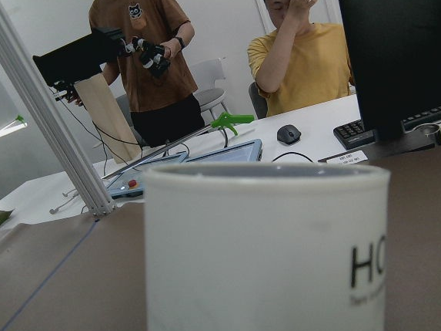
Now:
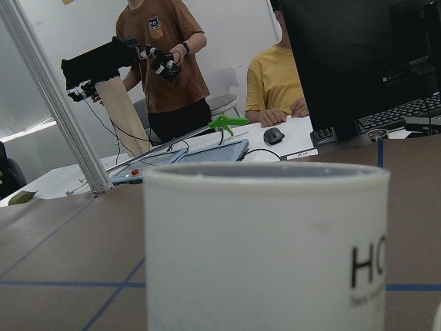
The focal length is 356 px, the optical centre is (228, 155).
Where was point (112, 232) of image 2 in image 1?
[134, 272]
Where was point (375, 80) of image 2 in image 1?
[439, 68]
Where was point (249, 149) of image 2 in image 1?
[263, 150]
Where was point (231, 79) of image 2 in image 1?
[217, 72]
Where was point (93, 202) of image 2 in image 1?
[94, 228]
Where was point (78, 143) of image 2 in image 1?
[71, 158]
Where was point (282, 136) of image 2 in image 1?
[299, 134]
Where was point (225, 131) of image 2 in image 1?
[227, 130]
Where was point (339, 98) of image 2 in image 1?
[397, 92]
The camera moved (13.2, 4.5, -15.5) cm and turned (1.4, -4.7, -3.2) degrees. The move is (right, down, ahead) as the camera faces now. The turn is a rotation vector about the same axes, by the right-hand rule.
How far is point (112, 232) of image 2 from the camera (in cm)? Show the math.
In image 1: (134, 272)
Lens distortion: small
Without the rotation = (134, 272) rotated by (-1.4, 4.7, 3.2) degrees = (157, 275)
Shift in x = 157 - 112 = 45 px
Pixels from centre = 157 - 228 = -71 px
Depth = (focal length · move right - pixels from centre · move ahead) / shift = (356 · 13.2 - (-71) · (-15.5)) / 45 = (4699.2 - 1100.5) / 45 = 3598.7 / 45 = 80.0 cm
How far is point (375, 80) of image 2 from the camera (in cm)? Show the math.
In image 1: (439, 68)
Lens distortion: small
Without the rotation = (439, 68) rotated by (-1.4, 4.7, 3.2) degrees = (484, 86)
Shift in x = 484 - 375 = 109 px
Pixels from centre = 484 - 228 = 256 px
Depth = (focal length · move right - pixels from centre · move ahead) / shift = (356 · 13.2 - 256 · (-15.5)) / 109 = (4699.2 - (-3968)) / 109 = 8667.2 / 109 = 79.5 cm
